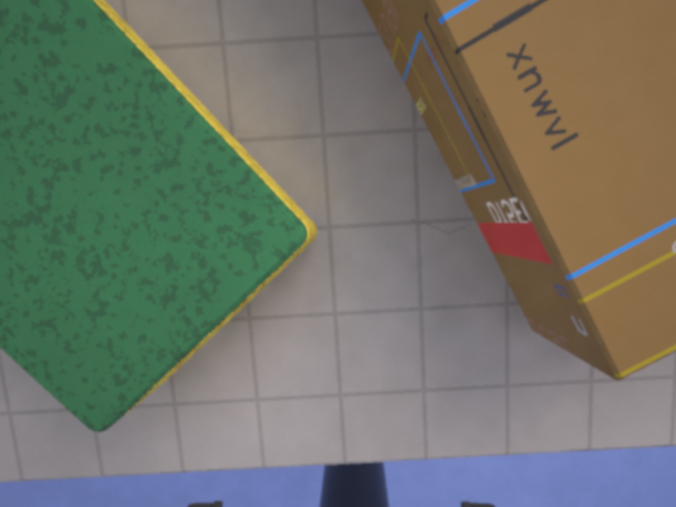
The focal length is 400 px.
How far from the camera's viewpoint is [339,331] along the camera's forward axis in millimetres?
127

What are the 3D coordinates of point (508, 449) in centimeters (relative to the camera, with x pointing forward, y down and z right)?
(12.8, 6.6, 5.7)

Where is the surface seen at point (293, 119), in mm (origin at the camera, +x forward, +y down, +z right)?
(124, -39, -13)

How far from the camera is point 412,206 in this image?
0.406 feet

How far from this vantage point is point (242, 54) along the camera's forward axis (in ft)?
0.404

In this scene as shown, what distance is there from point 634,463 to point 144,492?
1044 millimetres

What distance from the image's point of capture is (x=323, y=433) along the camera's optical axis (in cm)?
13.0

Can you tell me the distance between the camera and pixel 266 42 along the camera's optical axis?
12.2 centimetres

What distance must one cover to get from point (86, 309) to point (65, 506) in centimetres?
106.6

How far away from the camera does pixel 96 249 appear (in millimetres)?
96

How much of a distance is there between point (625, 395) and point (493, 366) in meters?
0.045

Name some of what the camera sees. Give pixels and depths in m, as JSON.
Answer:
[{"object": "sponge", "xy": [70, 177], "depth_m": 0.095}]

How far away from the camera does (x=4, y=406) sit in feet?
0.439

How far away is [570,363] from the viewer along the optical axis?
0.125 meters
